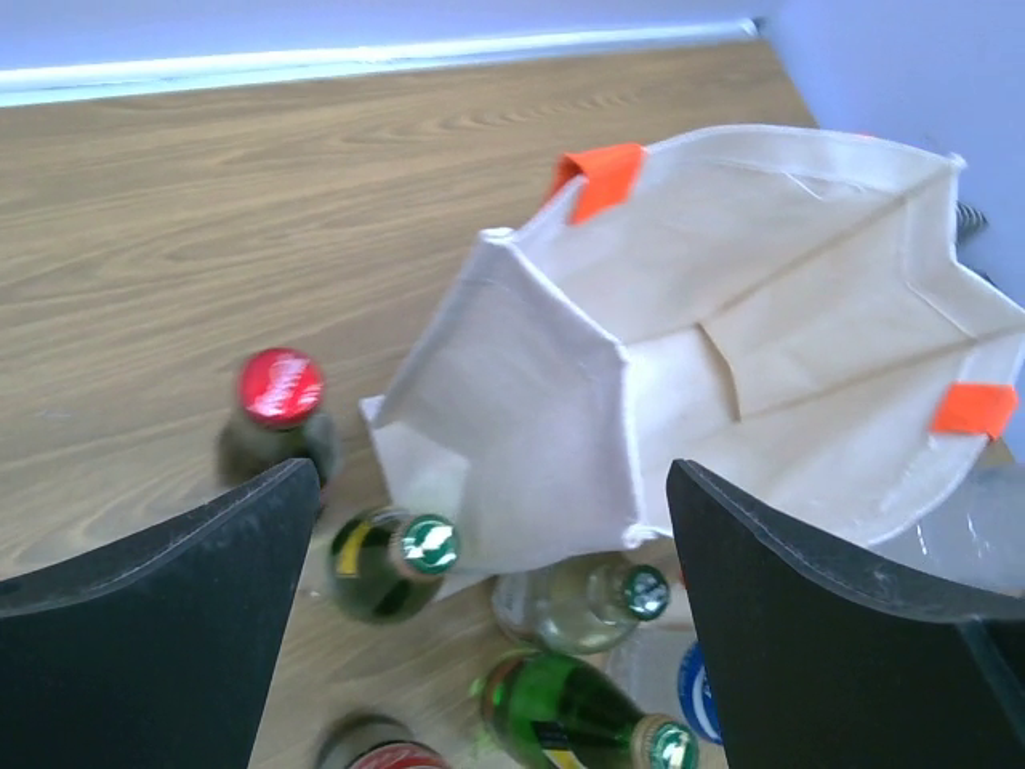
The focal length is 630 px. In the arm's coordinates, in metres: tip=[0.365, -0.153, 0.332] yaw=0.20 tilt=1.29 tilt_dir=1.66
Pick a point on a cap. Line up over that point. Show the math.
Cap: at (279, 380)
Spot straight below the gripper: (394, 547)
Offset right in the image ~ -0.053 m
Offset up in the image ~ 0.042 m
Image right, in the arm's axes = (cos(yaw), sin(yaw)) = (cos(0.20), sin(0.20)) = (0.980, 0.199)
Image up, in the arm's axes = (-sin(yaw), cos(yaw)) = (-0.199, 0.980)
Move = offset right * image right + offset up * image up = -0.053 * (0.980, 0.199) + 0.042 * (-0.199, 0.980) = (-0.060, 0.031) m
Target = tip + move = (0.365, -0.153) + (-0.060, 0.031) = (0.305, -0.122) m
Distance to move = sqrt((-0.060)**2 + 0.031**2) = 0.068 m
Lined up before the move (within 0.02 m)? 0.068 >= 0.02, so no
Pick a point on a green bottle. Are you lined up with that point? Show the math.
Green bottle: at (393, 553)
Spot straight below the gripper: (394, 547)
Offset right in the image ~ 0.000 m
Offset up in the image ~ -0.002 m
Image right, in the arm's axes = (cos(yaw), sin(yaw)) = (cos(0.20), sin(0.20)) = (0.980, 0.199)
Image up, in the arm's axes = (-sin(yaw), cos(yaw)) = (-0.199, 0.980)
Move = offset right * image right + offset up * image up = 0.000 * (0.980, 0.199) + (-0.002) * (-0.199, 0.980) = (0.000, -0.002) m
Target = tip + move = (0.365, -0.153) + (0.000, -0.002) = (0.365, -0.155) m
Distance to move = sqrt(0.000**2 + (-0.002)**2) = 0.002 m
Lined up (within 0.02 m)? 0.002 < 0.02, so yes
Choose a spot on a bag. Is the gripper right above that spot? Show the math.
Bag: at (742, 300)
Spot straight below the gripper: (394, 547)
Offset right in the image ~ 0.289 m
Offset up in the image ~ 0.227 m
Image right, in the arm's axes = (cos(yaw), sin(yaw)) = (cos(0.20), sin(0.20)) = (0.980, 0.199)
Image up, in the arm's axes = (-sin(yaw), cos(yaw)) = (-0.199, 0.980)
Move = offset right * image right + offset up * image up = 0.289 * (0.980, 0.199) + 0.227 * (-0.199, 0.980) = (0.238, 0.280) m
Target = tip + move = (0.365, -0.153) + (0.238, 0.280) = (0.603, 0.127) m
Distance to move = sqrt(0.238**2 + 0.280**2) = 0.367 m
Lined up (within 0.02 m)? 0.367 >= 0.02, so no
